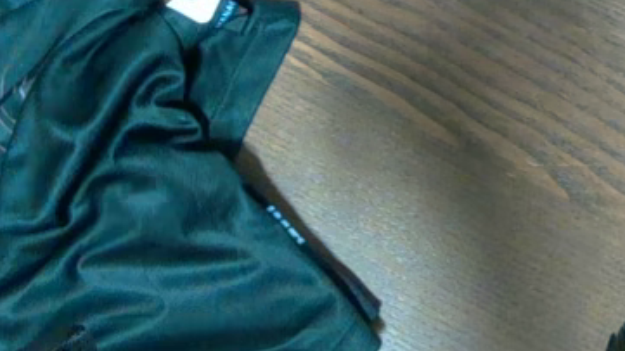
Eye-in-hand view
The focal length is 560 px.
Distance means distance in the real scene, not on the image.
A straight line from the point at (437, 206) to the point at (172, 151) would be 5.2 in long.
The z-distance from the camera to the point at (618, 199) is 10.8 in.
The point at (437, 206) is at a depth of 11.0 in.
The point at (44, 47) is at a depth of 10.9 in.
